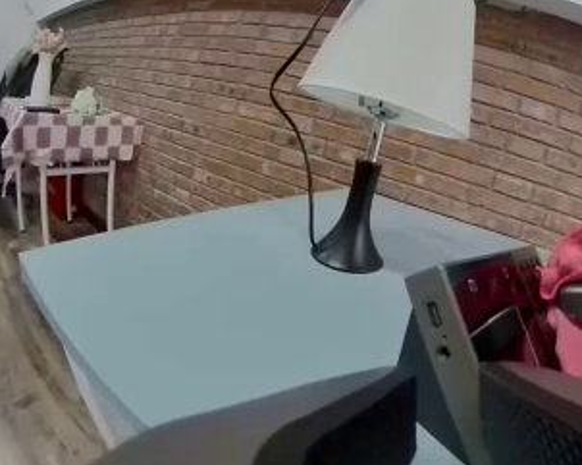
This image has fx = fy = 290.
Q: Pixel (469, 242) or pixel (426, 39), which one's closer?
Options: pixel (469, 242) | pixel (426, 39)
A: pixel (426, 39)
Q: Pixel (241, 379) or pixel (405, 193), which one's closer?
Options: pixel (405, 193) | pixel (241, 379)
A: pixel (241, 379)
Q: Pixel (209, 244) or pixel (544, 410), which one's closer?
Options: pixel (209, 244) | pixel (544, 410)
A: pixel (544, 410)
Q: Where along the depth axis is pixel (257, 78), counting from the camera?
Options: 274 mm | 1050 mm | 536 mm | 140 mm
A: 1050 mm
Q: Estimate, in the real 3D scene, the distance from pixel (209, 244) to pixel (241, 379).
Options: 340 mm | 208 mm | 128 mm
A: 208 mm
Q: Give me the direct distance from pixel (544, 410) to pixel (469, 242).
Options: 1582 mm | 599 mm | 973 mm
A: 599 mm
